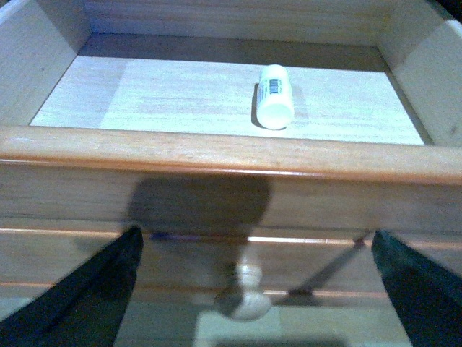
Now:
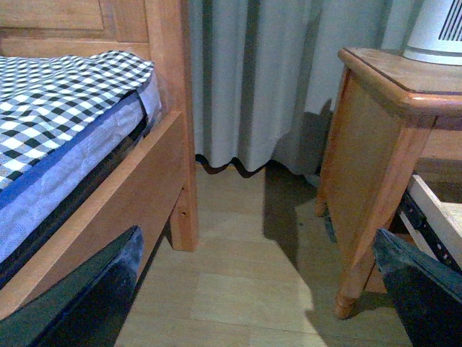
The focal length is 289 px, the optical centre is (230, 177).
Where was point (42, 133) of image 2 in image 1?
out of view
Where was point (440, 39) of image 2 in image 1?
out of view
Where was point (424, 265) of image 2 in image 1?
on the gripper
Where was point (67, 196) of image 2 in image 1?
out of view
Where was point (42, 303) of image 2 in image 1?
on the gripper
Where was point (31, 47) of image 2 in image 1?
out of view
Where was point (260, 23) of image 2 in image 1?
out of view
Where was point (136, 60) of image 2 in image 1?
out of view
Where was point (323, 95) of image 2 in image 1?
out of view
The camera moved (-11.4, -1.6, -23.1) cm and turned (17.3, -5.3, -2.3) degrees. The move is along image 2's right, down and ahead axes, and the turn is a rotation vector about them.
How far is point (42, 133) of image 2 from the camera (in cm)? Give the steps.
Same point in image 1: out of view, so can't triangulate
Depth: about 25.8 cm
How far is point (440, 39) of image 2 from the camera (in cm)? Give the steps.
Same point in image 1: out of view, so can't triangulate
Depth: about 50.7 cm
